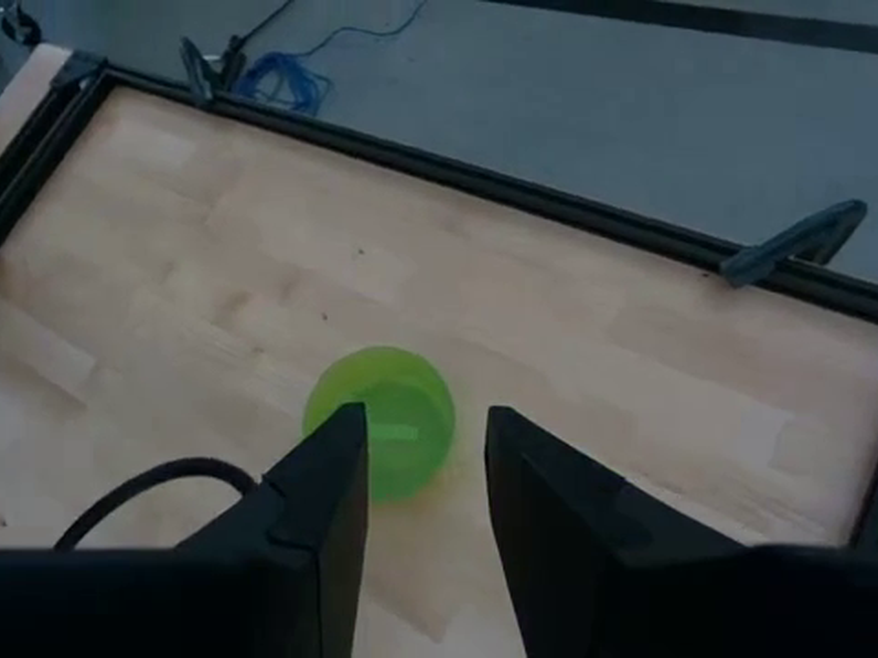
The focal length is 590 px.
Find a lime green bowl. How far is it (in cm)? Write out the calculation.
Position in the image: (383, 377)
Edge pixels: (332, 366), (440, 467)
Span in pixels = sqrt((440 - 332)^2 + (467 - 366)^2) = 148 px
Real span ≈ 11.8 cm
Distance from the camera = focal length * real span / span in pixels = 590 * 11.8 / 148 = 47.0 cm
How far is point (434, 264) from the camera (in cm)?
53.9
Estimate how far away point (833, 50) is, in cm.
124.2
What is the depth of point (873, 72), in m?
1.200
